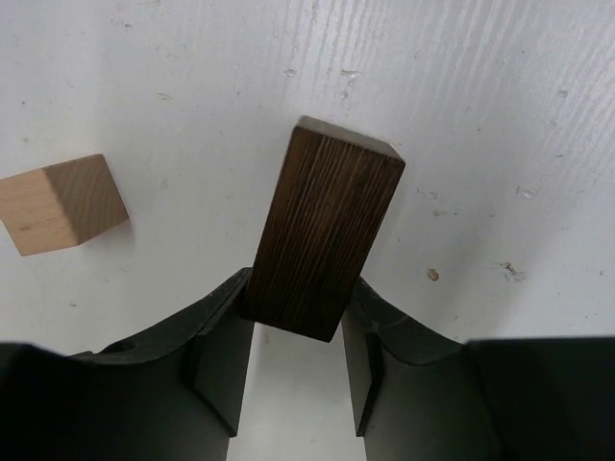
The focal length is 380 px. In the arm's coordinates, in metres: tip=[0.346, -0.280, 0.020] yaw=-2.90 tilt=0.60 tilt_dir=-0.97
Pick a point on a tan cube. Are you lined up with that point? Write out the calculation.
Tan cube: pixel (59, 206)
Where the gripper would land if lowered straight down: (295, 276)
Error right in the image ≈ -0.078 m
Error up in the image ≈ 0.032 m
Image right, in the arm's axes = (cos(yaw), sin(yaw)) = (cos(-2.90), sin(-2.90)) = (-0.971, -0.239)
Image up, in the arm's axes = (-sin(yaw), cos(yaw)) = (0.239, -0.971)
Move = error right × image right + error up × image up = -0.078 × (-0.971, -0.239) + 0.032 × (0.239, -0.971) = (0.083, -0.012) m
Target = tip + move = (0.346, -0.280) + (0.083, -0.012) = (0.429, -0.292) m
Distance to move = √(0.083² + (-0.012)²) = 0.084 m
Lined up (within 0.02 m)? 0.084 ≥ 0.02, so no
